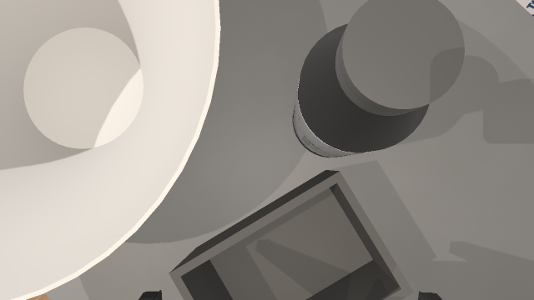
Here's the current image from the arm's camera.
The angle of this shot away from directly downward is 3°.
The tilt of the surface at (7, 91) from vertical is 35°.
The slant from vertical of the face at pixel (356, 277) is 0°.
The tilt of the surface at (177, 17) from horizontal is 58°.
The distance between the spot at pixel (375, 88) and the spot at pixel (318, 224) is 154 mm.
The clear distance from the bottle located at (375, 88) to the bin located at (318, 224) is 8 mm.
